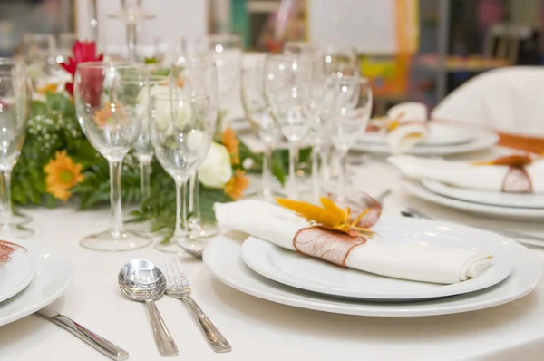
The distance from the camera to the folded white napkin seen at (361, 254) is 99.1 cm.
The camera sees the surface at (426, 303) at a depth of 93.0 cm.
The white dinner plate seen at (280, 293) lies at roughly 94.2 cm from the camera.
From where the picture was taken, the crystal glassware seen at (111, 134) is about 114.1 cm away.
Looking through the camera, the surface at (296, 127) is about 130.8 cm away.
